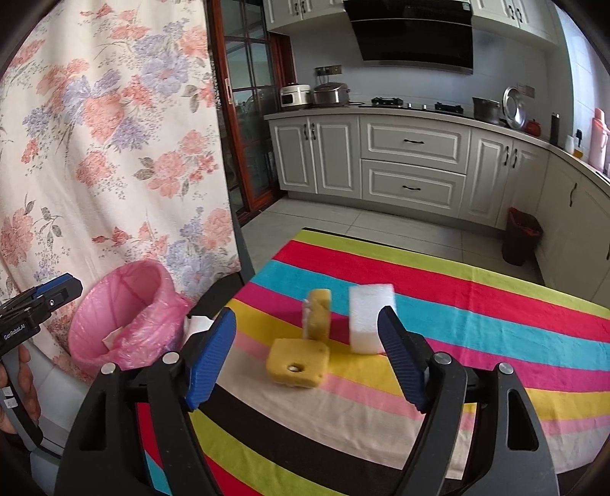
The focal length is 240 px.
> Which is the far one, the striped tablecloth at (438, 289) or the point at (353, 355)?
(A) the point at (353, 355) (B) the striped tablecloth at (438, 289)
B
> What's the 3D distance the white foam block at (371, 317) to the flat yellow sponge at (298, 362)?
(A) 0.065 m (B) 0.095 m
B
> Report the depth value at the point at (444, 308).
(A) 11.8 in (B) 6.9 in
A
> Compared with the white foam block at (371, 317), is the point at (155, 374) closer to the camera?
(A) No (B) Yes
B
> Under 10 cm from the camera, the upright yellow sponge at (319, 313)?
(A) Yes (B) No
B
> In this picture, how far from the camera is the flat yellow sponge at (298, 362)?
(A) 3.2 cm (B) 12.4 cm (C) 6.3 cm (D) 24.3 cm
D
